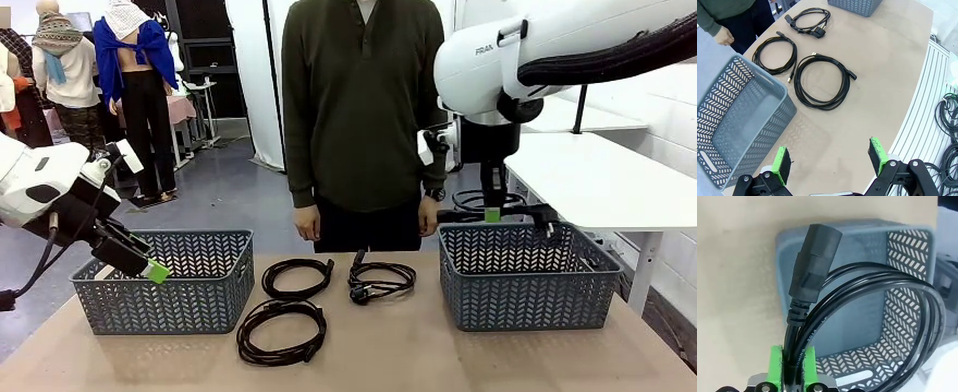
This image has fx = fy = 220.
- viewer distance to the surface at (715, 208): 30 centimeters
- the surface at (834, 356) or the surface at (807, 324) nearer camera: The surface at (807, 324)
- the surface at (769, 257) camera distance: 36 centimeters
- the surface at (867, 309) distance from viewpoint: 46 centimeters
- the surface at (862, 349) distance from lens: 49 centimeters
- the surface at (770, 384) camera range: 10 centimeters
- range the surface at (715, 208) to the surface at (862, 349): 41 centimeters
